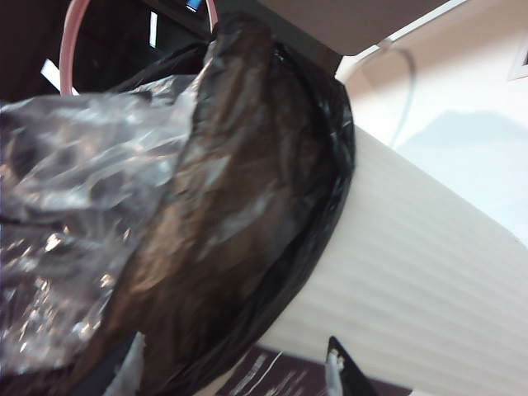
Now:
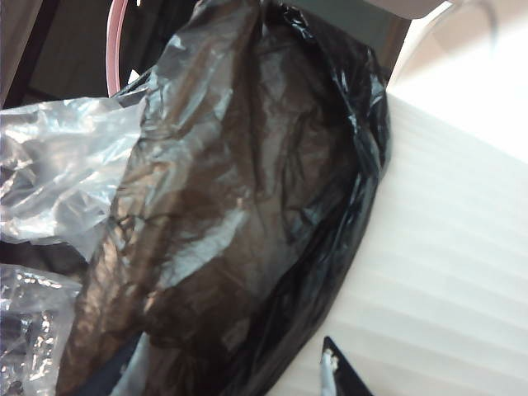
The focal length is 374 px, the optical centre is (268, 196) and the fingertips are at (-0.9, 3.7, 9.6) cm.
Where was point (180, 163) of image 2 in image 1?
[230, 154]
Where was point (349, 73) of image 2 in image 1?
[330, 102]
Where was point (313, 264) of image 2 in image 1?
[304, 239]
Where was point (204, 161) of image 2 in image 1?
[246, 154]
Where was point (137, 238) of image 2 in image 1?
[196, 206]
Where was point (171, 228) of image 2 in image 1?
[219, 202]
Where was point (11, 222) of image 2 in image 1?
[40, 194]
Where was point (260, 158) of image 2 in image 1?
[278, 156]
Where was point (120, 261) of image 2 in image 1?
[182, 223]
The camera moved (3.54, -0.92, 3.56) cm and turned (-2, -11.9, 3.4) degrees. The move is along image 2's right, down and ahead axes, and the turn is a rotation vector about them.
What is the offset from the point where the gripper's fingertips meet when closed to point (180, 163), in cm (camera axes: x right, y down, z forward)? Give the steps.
In image 1: (230, 154)
Lens distortion: small
With the camera's turn undone = (230, 154) rotated by (2, 11.9, -3.4) degrees = (305, 141)
Disparity in x = 305 - 180 = 125 px
Pixels from centre = 305 - 268 = 37 px
Depth = (focal length * move right - pixels from centre * move ahead) / disparity = (374 * 3.54 - 37 * 3.56) / 125 = (1323.96 - 131.72) / 125 = 1192.24 / 125 = 9.5 cm
Right of the camera = (x - centre x) * depth / focal length = (180 - 268) * 9.5 / 374 = -2.2 cm
Down from the camera = (y - centre y) * depth / focal length = (163 - 196) * 9.5 / 374 = -0.8 cm
From the fingertips = (right, down, depth) - fingertips = (-2.2, -0.8, 9.5) - (-0.9, 3.7, 9.6) = (-1.3, -4.5, -0.1) cm
If I closed now, would that point be between the fingertips? no
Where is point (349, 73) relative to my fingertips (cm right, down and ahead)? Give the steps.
In image 1: (330, 102)
Lens distortion: small
With the camera's turn undone = (330, 102) rotated by (2, 11.9, -3.4) degrees = (408, 76)
Disparity in x = 408 - 349 = 59 px
Pixels from centre = 408 - 268 = 140 px
Depth = (focal length * move right - pixels from centre * move ahead) / disparity = (374 * 3.54 - 140 * 3.56) / 59 = (1323.96 - 498.4) / 59 = 825.56 / 59 = 14.0 cm
Right of the camera = (x - centre x) * depth / focal length = (349 - 268) * 14.0 / 374 = 3.0 cm
Down from the camera = (y - centre y) * depth / focal length = (73 - 196) * 14.0 / 374 = -4.6 cm
From the fingertips = (right, down, depth) - fingertips = (3.0, -4.6, 14.0) - (-0.9, 3.7, 9.6) = (3.9, -8.3, 4.4) cm
If I closed now, would that point be between the fingertips? no
